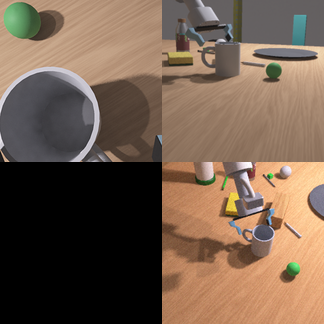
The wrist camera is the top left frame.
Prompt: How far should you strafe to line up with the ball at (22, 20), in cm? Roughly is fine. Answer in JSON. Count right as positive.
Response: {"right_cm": -6}

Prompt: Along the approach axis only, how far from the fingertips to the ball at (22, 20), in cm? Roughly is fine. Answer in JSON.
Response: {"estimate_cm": 12}

